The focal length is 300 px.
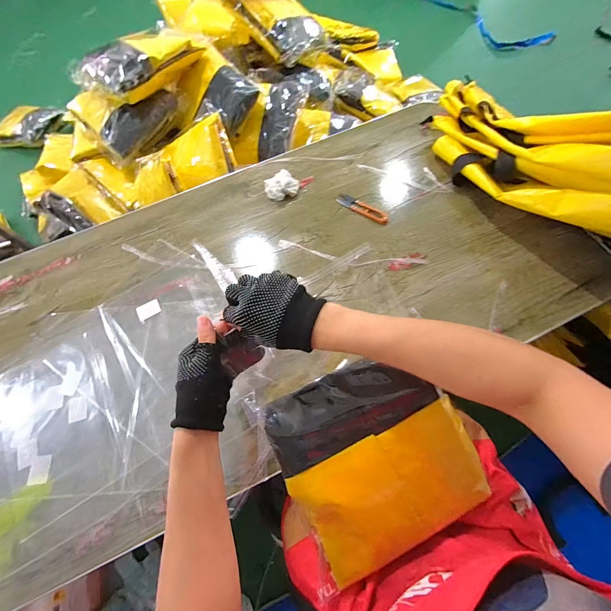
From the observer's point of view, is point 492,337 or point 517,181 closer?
point 492,337

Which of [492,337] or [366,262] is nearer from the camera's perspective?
[492,337]

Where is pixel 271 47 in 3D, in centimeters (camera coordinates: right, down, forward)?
(-10.4, -79.0, 90.9)

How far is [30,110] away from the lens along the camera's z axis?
149.6 cm

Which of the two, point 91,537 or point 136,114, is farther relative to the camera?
point 136,114

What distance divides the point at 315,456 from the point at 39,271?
66.5cm

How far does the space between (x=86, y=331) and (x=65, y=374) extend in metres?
0.080

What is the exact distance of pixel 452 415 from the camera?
0.370 m

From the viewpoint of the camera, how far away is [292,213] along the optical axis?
2.045 feet

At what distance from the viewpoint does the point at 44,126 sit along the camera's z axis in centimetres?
139.3

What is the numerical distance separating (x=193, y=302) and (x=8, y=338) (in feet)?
1.152

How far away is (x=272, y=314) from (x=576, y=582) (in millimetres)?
304

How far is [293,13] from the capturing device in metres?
0.934

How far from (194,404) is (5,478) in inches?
15.65

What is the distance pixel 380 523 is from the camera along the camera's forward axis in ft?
1.183

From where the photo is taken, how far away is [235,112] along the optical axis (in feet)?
2.742

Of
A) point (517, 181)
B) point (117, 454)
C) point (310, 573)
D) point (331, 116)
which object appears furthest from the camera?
point (331, 116)

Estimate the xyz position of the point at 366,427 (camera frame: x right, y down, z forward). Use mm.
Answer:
(73, 145, 352)

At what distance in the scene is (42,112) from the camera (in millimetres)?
1459

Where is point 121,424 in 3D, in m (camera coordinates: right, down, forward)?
(-0.291, 0.189, 0.471)

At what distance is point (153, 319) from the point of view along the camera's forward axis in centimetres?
54.3

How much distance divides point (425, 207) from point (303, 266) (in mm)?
278

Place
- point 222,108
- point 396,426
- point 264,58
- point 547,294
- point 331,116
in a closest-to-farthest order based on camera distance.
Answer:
point 396,426 → point 547,294 → point 222,108 → point 331,116 → point 264,58
